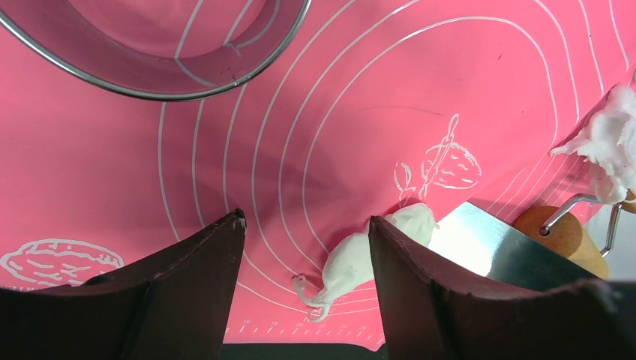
1. Range to the point at (x=414, y=193) (millimetres)? Tell me briefly.
Looks like 178mm.
2. Estimate the distance between the camera and the point at (x=426, y=232). In millimetres, please. Answer in a sentence.
I'd say 187mm.
3. Compare the depth of the point at (x=394, y=257) and the point at (x=257, y=135). Which is farther? Tell me briefly.
The point at (x=257, y=135), I'd say.
